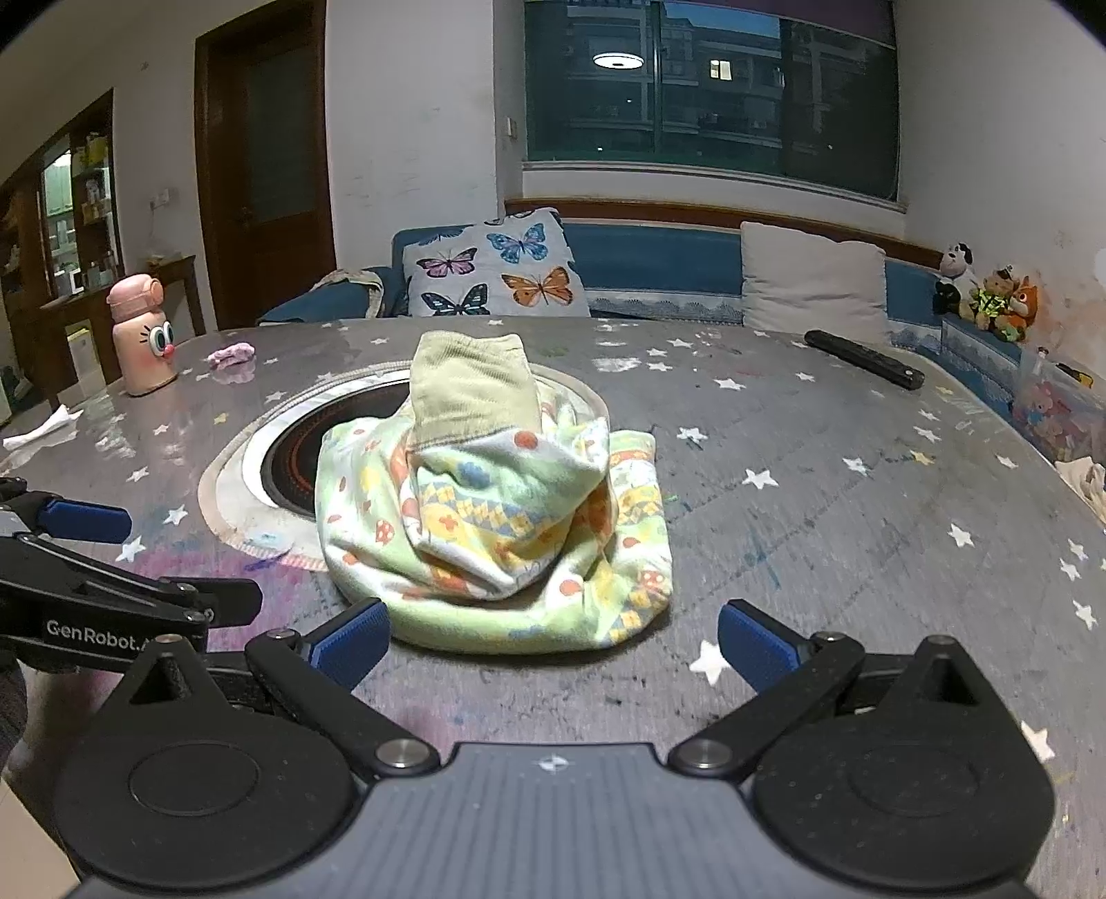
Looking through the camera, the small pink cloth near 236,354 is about 56 centimeters away.
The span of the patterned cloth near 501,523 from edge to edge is 19 centimeters.
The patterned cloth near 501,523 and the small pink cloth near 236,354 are 56 centimeters apart.
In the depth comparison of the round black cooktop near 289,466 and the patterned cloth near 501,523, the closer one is the patterned cloth.
